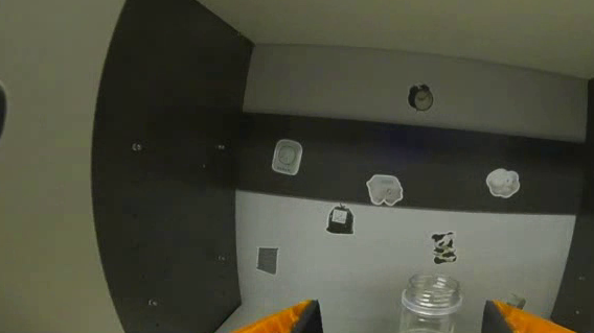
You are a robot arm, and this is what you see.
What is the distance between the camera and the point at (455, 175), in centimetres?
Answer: 37 cm, roughly.
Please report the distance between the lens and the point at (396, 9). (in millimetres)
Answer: The point at (396, 9) sits about 266 mm away.
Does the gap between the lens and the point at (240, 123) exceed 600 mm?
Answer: No
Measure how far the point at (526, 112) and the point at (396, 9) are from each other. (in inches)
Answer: Best guess: 9 in.
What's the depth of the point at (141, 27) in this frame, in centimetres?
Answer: About 22 cm from the camera.
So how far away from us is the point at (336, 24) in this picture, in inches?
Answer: Close to 13 in.
